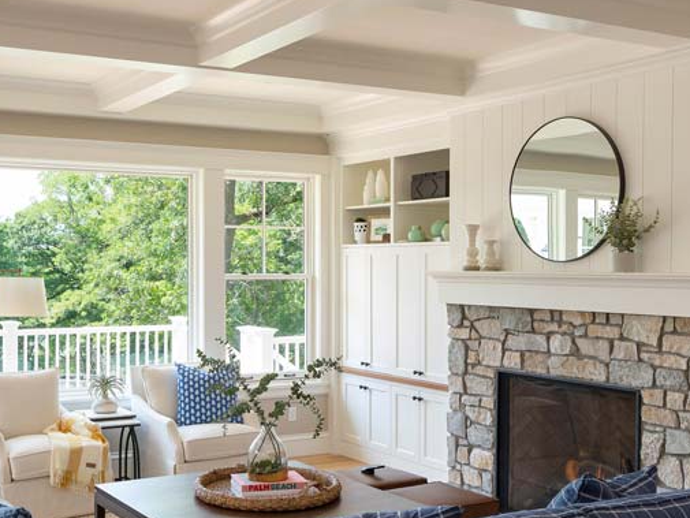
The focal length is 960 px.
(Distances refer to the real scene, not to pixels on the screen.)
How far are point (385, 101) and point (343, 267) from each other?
1425 millimetres

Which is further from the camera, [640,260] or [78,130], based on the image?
[78,130]

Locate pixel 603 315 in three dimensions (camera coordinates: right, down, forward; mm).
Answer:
(1288, 288, 4962)

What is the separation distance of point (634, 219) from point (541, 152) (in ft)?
2.40

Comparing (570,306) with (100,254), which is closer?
(570,306)

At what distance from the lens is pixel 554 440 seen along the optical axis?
534 centimetres

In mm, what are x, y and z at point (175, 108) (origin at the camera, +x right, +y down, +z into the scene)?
(-1137, -1003, 6450)

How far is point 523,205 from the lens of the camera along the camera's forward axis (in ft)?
17.7

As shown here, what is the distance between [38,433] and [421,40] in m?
3.18

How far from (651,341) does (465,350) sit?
51.6 inches

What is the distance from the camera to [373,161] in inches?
285

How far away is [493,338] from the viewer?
560 cm

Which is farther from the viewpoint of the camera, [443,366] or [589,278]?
[443,366]

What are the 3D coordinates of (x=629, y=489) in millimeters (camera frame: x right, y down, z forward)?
(874, 716, 3020)

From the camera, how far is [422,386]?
6.48m

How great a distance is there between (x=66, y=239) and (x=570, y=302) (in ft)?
23.5

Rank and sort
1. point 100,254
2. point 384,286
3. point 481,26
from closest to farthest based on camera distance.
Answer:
1. point 481,26
2. point 384,286
3. point 100,254

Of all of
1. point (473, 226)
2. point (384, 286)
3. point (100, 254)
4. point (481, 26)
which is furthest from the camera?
point (100, 254)

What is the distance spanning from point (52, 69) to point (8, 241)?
542 centimetres

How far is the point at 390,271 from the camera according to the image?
22.4ft

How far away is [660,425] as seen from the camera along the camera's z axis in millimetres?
4683

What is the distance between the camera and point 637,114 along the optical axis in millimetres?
4854

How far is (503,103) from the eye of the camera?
557 cm
